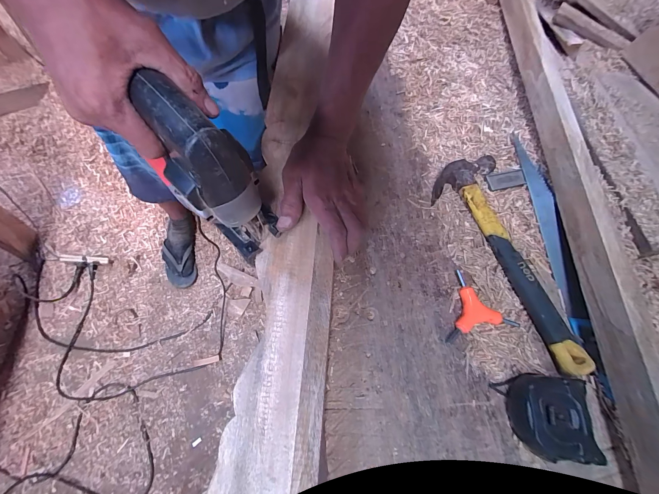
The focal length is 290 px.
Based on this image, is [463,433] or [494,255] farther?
[494,255]

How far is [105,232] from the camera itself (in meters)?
1.113

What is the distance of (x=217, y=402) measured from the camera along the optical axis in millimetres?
951

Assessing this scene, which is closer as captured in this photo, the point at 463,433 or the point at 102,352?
the point at 463,433

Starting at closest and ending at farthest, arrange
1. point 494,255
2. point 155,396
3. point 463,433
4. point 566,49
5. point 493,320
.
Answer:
point 463,433
point 493,320
point 494,255
point 566,49
point 155,396

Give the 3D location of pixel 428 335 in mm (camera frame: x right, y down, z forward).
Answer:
(129, 116, 375)

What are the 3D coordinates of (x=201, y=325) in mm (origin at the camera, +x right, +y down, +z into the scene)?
(-464, 284, 1043)

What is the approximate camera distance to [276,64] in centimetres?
50.8

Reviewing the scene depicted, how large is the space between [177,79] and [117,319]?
1.070 m

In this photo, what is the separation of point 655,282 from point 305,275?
54.2cm

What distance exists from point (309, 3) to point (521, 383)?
742 mm

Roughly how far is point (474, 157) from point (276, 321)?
1.383 feet

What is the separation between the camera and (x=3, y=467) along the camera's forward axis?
79.5 centimetres

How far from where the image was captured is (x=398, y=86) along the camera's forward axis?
22.13 inches

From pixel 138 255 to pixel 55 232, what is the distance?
321mm

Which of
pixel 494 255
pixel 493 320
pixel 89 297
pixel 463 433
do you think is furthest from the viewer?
pixel 89 297

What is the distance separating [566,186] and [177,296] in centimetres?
114.6

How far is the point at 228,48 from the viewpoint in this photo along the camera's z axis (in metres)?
0.460

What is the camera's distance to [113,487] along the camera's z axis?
2.710ft

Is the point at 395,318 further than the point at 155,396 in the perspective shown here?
No

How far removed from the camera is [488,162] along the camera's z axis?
0.468 metres

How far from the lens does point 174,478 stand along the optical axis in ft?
2.772

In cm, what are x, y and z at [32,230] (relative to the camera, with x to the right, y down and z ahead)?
(-108.5, -6.0, 105.1)
